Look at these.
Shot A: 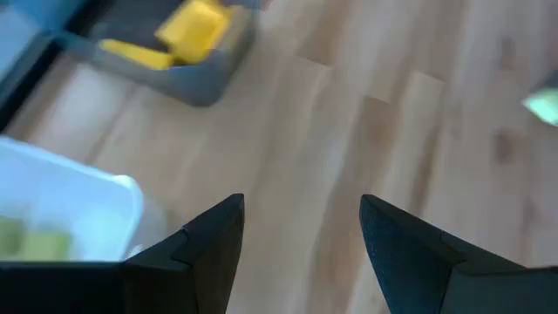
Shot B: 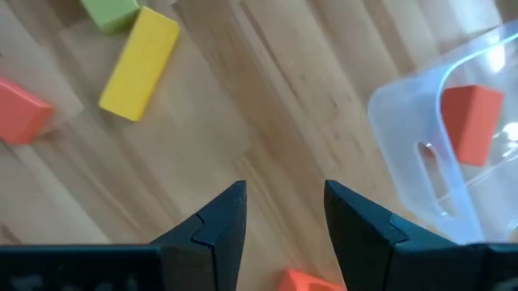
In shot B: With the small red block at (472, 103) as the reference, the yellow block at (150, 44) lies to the left in the picture.
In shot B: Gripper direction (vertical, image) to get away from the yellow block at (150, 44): down.
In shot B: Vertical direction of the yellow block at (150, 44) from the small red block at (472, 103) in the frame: up
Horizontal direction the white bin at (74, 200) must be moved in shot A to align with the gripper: right.
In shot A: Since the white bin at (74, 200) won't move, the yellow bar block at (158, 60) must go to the left in the image to meet it.
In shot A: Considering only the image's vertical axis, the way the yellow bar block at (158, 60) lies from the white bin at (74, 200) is up.
